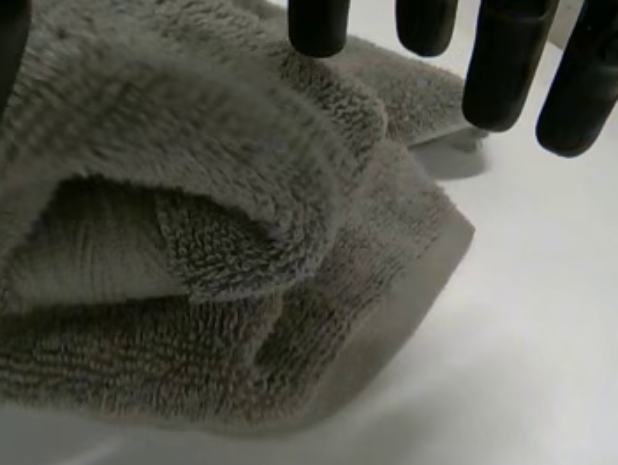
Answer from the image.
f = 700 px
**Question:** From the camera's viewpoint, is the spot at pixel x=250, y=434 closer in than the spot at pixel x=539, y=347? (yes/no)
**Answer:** Yes.

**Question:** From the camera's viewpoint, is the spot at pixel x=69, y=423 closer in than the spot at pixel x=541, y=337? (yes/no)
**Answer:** Yes.

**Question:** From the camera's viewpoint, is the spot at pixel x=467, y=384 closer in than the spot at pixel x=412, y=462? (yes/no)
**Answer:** No.

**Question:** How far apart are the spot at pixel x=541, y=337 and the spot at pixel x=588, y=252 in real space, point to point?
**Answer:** The actual distance between the spot at pixel x=541, y=337 and the spot at pixel x=588, y=252 is close to 105mm.

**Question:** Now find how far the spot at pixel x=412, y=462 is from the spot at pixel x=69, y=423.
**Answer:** As the crow flies, the spot at pixel x=69, y=423 to the spot at pixel x=412, y=462 is 106mm.

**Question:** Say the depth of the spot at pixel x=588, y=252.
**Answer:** The distance from the camera to the spot at pixel x=588, y=252 is 383mm.

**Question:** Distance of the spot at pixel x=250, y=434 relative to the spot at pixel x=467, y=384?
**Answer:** The distance separating the spot at pixel x=467, y=384 and the spot at pixel x=250, y=434 is roughly 94mm.

